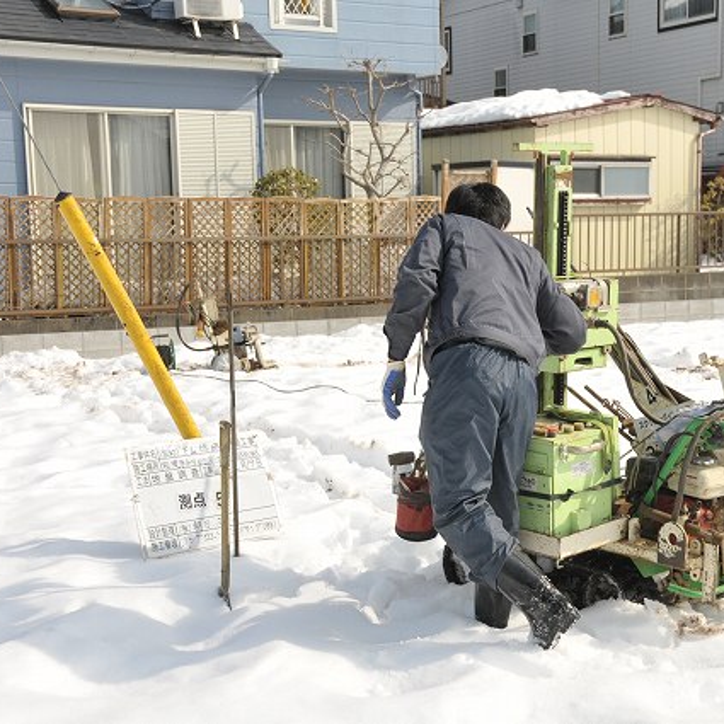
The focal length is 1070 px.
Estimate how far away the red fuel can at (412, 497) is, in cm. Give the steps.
Endpoints: (402, 452), (417, 542)
Physical size ~ 38.0 cm
Apparent size = sqrt((417 - 402)**2 + (542 - 452)**2) = 91 px
Distance from the camera = focal length * physical size / apparent size = 1070 * 38.0 / 91 = 446.8 cm
